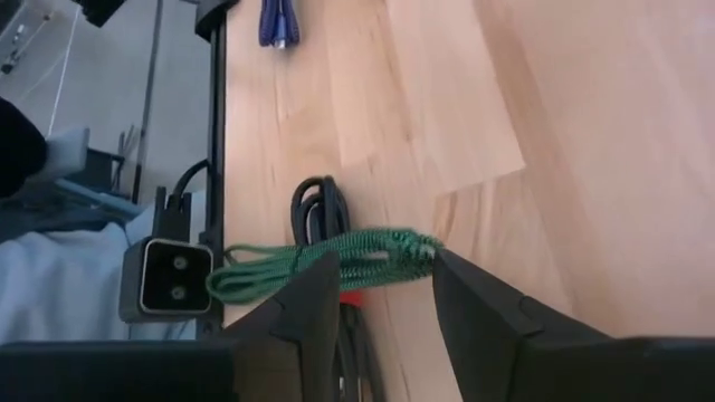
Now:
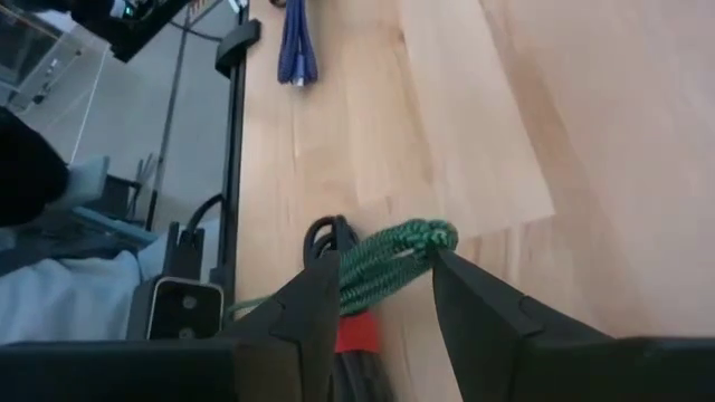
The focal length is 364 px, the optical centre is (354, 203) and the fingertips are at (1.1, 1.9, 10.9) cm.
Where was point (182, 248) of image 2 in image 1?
[170, 212]
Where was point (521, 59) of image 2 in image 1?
[499, 21]
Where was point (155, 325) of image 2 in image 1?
[148, 285]
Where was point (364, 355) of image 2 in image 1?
[348, 309]
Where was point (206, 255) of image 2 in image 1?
[194, 219]
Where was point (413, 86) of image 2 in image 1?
[394, 47]
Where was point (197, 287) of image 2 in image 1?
[186, 249]
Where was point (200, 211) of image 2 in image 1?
[186, 176]
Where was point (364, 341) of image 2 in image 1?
[347, 295]
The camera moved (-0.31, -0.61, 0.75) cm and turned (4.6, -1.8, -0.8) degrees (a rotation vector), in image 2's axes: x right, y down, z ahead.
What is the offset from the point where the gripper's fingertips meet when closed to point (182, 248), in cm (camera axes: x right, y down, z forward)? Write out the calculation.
Match in image 1: (170, 212)
Lens distortion: small
Without the rotation = (170, 212) rotated by (-4.6, 1.8, 0.8) degrees = (183, 239)
Parallax in y = 239 - 248 = -9 px, too small to triangulate
Depth ≈ 23.3 cm
Right of the camera = (x - centre x) * depth / focal length = (182 - 354) * 23.3 / 364 = -11.0 cm
Down from the camera = (y - centre y) * depth / focal length = (248 - 203) * 23.3 / 364 = 2.9 cm
From the fingertips = (right, down, depth) - fingertips = (-11.0, 2.9, 23.3) - (1.1, 1.9, 10.9) = (-12.1, 1.0, 12.4) cm
Is that point where the fingertips would close? no
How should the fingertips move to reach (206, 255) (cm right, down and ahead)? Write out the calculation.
Match in image 1: (194, 219)
Lens distortion: small
Without the rotation = (194, 219) rotated by (-4.6, 1.8, 0.8) degrees = (206, 246)
Parallax in y = 246 - 255 = -9 px, too small to triangulate
Depth ≈ 26.4 cm
Right of the camera = (x - centre x) * depth / focal length = (206 - 354) * 26.4 / 364 = -10.7 cm
Down from the camera = (y - centre y) * depth / focal length = (255 - 203) * 26.4 / 364 = 3.8 cm
From the fingertips = (right, down, depth) - fingertips = (-10.7, 3.8, 26.4) - (1.1, 1.9, 10.9) = (-11.8, 1.9, 15.5) cm
Is that point where the fingertips would close? no
